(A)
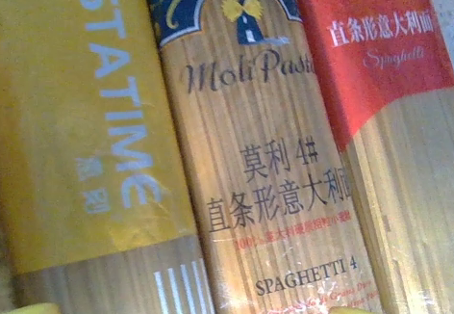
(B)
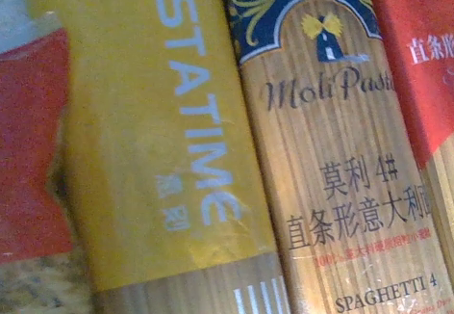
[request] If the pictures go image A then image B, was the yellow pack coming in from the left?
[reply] yes
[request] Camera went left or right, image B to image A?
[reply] right
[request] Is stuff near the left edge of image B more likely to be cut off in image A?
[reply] yes
